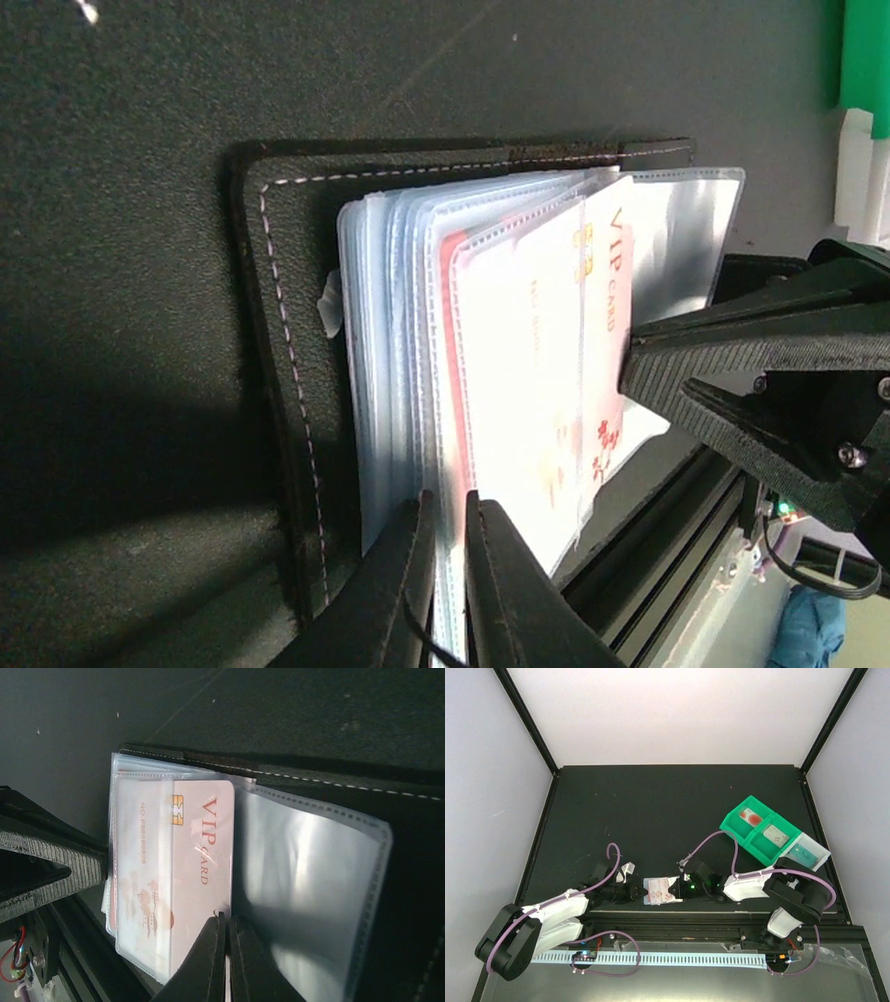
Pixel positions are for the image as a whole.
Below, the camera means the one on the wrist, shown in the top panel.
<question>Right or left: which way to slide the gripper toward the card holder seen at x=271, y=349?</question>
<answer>left</answer>
